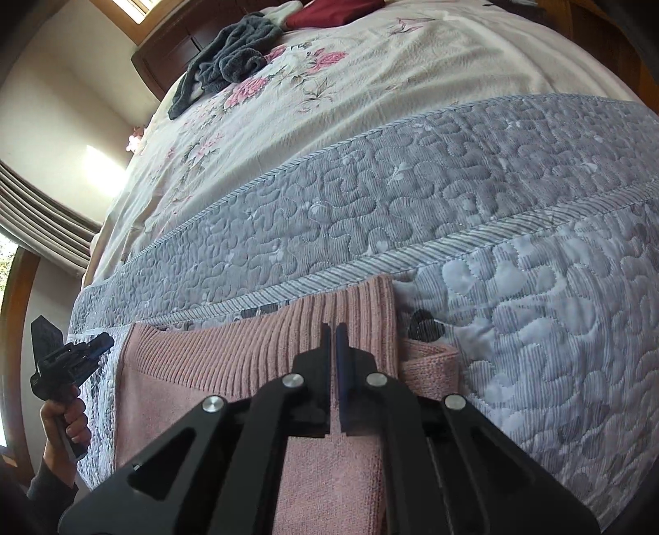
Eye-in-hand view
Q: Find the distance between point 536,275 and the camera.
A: About 11.1 cm.
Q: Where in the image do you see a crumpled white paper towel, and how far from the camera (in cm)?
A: This photo doesn't show any crumpled white paper towel.
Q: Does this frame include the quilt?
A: yes
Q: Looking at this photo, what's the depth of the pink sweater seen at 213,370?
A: Depth: 20.1 cm.
